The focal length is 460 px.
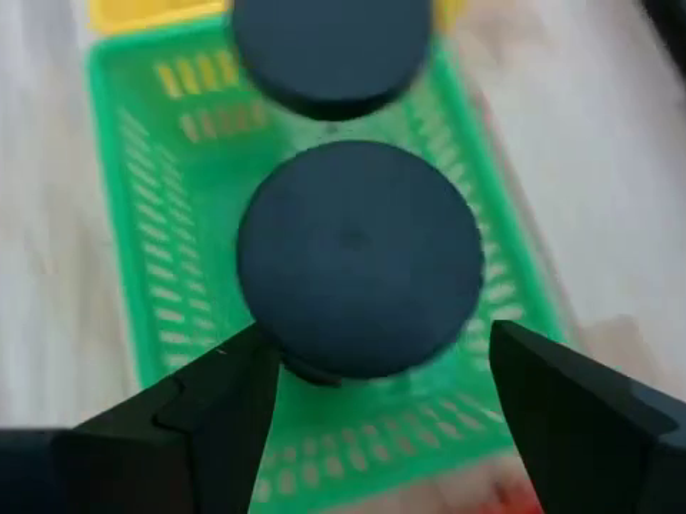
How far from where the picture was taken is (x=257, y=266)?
8.2 cm

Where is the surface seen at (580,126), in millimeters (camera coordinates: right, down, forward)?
(107, -59, 209)

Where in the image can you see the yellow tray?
(127, 14)

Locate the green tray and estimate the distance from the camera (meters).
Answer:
(156, 284), 0.140 meters

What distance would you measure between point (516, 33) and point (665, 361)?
0.524 ft

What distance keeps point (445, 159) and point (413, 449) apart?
93 millimetres

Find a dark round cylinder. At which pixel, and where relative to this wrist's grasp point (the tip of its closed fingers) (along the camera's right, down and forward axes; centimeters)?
(359, 260), offset (-0.7, -1.8, -2.7)

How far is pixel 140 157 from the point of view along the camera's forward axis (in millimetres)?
156

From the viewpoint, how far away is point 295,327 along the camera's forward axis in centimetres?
8.0

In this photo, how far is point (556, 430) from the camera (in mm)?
79

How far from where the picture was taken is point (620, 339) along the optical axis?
0.184m

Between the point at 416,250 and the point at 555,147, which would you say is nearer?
the point at 416,250

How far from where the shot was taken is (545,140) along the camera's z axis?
0.679ft

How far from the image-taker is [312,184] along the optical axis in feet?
0.282

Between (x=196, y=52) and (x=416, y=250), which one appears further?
(x=196, y=52)

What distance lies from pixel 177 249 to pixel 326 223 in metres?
0.099

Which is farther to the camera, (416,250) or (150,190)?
(150,190)

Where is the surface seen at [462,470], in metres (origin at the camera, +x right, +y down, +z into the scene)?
(0.043, 0.078, 0.169)

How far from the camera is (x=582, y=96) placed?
21.4 cm

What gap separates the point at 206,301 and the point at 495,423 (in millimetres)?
113
